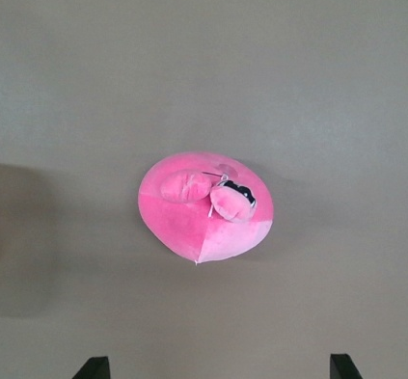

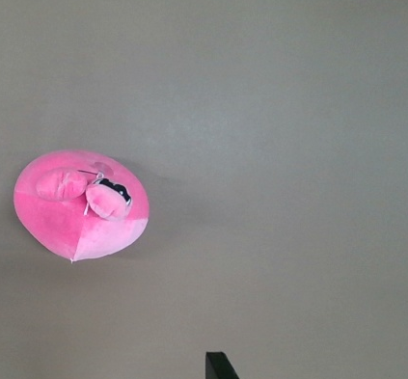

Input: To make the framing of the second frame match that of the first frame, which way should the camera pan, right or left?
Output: left
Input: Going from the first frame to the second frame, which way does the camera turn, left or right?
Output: right
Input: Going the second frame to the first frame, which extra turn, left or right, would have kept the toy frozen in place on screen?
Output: right
